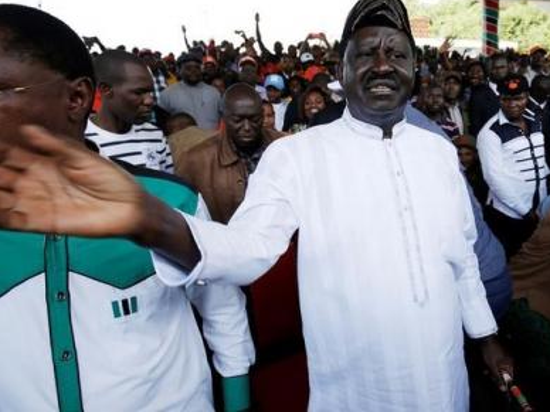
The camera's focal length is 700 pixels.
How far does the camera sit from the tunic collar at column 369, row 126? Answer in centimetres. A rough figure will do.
174 centimeters
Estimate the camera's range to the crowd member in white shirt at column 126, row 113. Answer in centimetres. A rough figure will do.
261 centimeters
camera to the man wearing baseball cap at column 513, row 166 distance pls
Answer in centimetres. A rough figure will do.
311 centimeters
